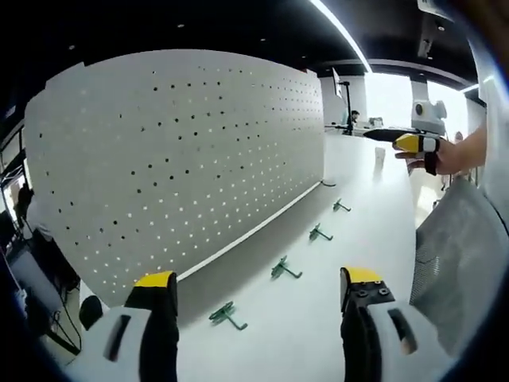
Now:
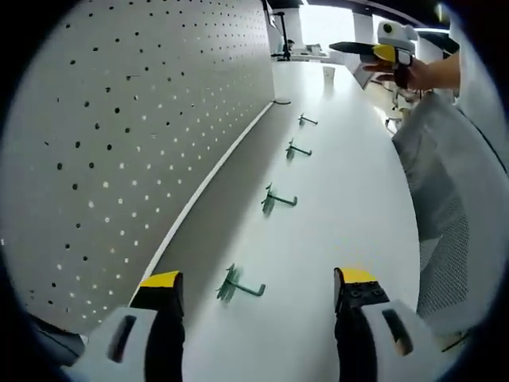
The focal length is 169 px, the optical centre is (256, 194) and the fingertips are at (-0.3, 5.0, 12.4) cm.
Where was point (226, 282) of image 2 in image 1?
[221, 311]
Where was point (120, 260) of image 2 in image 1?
[154, 265]
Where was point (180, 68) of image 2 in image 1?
[238, 134]
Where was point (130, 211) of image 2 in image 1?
[176, 239]
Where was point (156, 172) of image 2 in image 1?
[203, 221]
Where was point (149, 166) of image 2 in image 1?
[199, 216]
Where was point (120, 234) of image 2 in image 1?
[163, 250]
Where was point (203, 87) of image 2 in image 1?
[255, 156]
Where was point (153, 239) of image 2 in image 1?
[184, 264]
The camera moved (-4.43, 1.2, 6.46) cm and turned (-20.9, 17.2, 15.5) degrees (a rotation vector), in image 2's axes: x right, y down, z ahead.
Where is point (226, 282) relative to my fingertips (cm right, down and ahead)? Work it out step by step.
Same point in image 1: (221, 311)
Lens distortion: too large to triangulate
Depth by eye ~ 15.9 cm
Right of the camera ~ -3.2 cm
Down from the camera ~ 9.3 cm
From the fingertips = (right, down, depth) - fingertips = (-3.2, 9.3, 15.9) - (-0.3, 5.0, 12.4) = (-2.9, 4.3, 3.5) cm
Between the fingers? no
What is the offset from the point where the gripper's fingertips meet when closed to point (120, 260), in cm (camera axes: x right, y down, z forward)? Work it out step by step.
Same point in image 1: (154, 265)
Lens distortion: too large to triangulate
Depth by eye ~ 13.7 cm
Right of the camera ~ -16.0 cm
Down from the camera ~ 7.7 cm
From the fingertips = (right, down, depth) - fingertips = (-16.0, 7.7, 13.7) - (-0.3, 5.0, 12.4) = (-15.7, 2.7, 1.3) cm
Between the fingers? no
